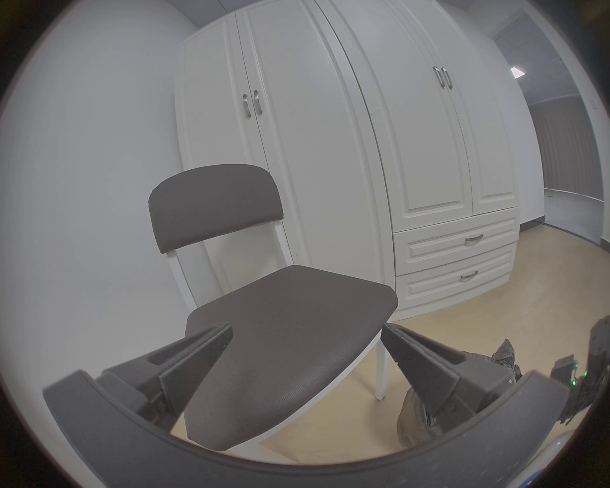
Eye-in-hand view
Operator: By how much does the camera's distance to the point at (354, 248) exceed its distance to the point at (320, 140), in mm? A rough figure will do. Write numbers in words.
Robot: Ninety-five millimetres
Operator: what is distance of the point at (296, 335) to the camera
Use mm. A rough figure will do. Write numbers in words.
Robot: Two hundred twenty-eight millimetres
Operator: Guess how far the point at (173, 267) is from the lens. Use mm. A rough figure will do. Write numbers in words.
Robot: Three hundred sixty-seven millimetres
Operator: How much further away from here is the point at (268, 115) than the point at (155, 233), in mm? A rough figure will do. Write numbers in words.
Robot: One hundred seventy-seven millimetres
